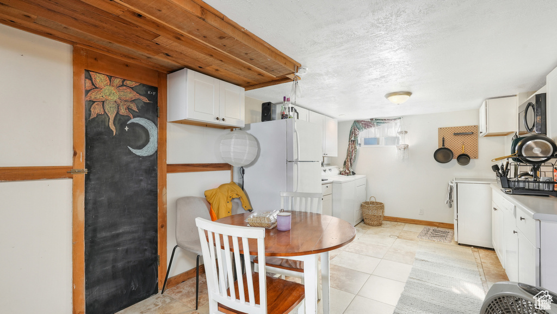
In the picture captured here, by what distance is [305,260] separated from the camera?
4.89 feet

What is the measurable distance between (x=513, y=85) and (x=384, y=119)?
240 centimetres

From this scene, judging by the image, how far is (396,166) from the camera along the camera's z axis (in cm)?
522

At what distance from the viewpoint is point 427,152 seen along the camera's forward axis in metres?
4.91

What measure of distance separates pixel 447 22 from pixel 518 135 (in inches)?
107

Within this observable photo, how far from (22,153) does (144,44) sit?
1163 mm

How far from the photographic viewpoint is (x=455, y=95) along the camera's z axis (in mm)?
3525

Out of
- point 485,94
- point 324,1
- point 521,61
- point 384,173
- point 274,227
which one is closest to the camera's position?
point 324,1

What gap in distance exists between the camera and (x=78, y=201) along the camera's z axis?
6.36 ft

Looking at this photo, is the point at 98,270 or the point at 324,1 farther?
the point at 98,270

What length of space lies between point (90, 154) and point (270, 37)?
68.8 inches

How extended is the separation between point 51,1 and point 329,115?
440 centimetres

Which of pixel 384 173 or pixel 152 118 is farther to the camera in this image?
pixel 384 173

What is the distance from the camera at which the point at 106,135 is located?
2.11 m

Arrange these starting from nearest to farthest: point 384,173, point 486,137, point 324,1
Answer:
point 324,1 < point 486,137 < point 384,173

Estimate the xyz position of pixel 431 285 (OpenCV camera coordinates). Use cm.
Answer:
(161, 135, 256)

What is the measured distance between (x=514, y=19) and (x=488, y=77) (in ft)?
4.31

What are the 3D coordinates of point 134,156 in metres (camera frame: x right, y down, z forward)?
(-1.35, -0.01, 2.30)

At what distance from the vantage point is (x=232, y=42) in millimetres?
1892

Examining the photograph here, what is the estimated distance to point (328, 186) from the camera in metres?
4.13

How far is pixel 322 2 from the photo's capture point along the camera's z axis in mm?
1505

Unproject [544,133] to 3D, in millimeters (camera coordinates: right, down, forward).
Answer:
(2661, -234, 2443)

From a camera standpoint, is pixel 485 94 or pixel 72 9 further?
pixel 485 94
